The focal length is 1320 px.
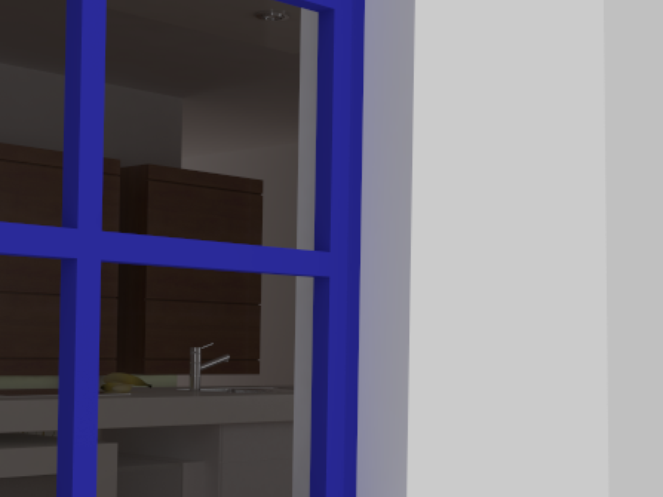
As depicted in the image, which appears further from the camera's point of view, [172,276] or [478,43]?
[172,276]

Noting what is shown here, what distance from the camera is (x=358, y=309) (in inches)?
66.4

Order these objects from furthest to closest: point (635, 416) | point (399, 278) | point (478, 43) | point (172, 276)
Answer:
1. point (172, 276)
2. point (635, 416)
3. point (478, 43)
4. point (399, 278)

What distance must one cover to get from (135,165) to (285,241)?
222 centimetres

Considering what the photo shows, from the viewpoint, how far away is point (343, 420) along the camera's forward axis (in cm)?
166

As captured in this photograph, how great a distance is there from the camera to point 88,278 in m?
1.38

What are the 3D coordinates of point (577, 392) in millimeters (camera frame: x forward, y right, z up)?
(1898, 357, -208)

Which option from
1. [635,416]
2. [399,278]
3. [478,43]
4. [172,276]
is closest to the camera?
[399,278]

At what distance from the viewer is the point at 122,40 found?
6.67 metres

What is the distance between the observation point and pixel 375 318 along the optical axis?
5.47ft

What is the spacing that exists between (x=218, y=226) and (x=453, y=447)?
6.26 metres

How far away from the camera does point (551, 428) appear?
1.85 m

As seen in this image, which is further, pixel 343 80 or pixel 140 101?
pixel 140 101

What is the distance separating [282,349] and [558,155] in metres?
8.07

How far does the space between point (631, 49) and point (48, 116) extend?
5.83 meters

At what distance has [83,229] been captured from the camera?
1.38 meters

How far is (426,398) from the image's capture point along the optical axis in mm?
1647

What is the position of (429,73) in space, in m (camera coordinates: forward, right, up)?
(1.67, 0.12, 0.22)

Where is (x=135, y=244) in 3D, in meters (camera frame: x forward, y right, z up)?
(1.43, -0.21, 0.00)

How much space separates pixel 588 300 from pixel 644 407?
0.75 feet

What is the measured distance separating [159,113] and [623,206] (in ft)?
20.6

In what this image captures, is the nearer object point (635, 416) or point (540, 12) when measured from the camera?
point (540, 12)

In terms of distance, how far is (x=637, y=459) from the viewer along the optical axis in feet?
6.60
